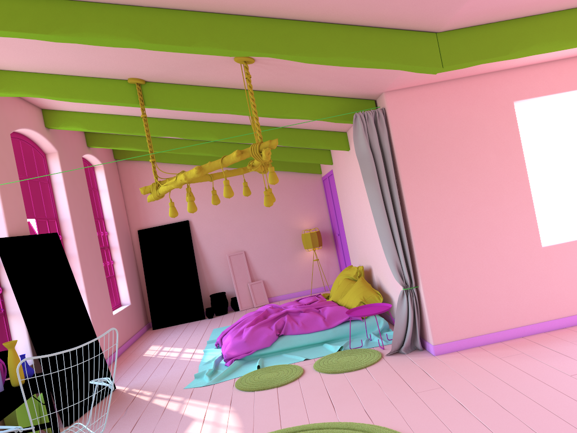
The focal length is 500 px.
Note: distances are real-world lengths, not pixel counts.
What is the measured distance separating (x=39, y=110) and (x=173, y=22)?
15.6 ft

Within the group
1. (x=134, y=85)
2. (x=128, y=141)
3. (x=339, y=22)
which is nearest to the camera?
(x=339, y=22)

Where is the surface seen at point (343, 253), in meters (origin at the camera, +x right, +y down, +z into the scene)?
(1.16, 0.66, 10.56)

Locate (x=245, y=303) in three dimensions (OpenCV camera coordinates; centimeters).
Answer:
(-95, 179, 1111)

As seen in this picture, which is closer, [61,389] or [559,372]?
[559,372]

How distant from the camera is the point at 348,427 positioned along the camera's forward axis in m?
3.98

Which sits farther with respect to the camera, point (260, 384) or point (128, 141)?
point (128, 141)

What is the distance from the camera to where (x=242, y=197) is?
11.4 meters

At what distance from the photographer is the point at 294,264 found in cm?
1142

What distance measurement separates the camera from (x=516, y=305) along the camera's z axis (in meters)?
5.52

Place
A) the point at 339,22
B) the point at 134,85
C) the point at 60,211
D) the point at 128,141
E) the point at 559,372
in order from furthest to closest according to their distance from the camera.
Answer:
the point at 128,141 > the point at 60,211 > the point at 134,85 > the point at 559,372 > the point at 339,22

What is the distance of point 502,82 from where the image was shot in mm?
5527

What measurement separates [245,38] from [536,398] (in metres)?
3.58

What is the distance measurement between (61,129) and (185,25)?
5.40 m

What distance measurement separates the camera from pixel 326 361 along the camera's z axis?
5941mm

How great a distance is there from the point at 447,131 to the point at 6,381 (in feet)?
16.6

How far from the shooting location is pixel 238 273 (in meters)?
11.2

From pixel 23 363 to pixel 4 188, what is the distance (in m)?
2.41

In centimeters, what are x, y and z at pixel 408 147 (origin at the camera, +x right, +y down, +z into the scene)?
(131, -81, 546)

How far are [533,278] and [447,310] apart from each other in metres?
1.03

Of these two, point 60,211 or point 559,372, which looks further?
point 60,211

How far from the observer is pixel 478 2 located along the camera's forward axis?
3.30 m

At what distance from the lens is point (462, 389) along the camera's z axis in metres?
4.41
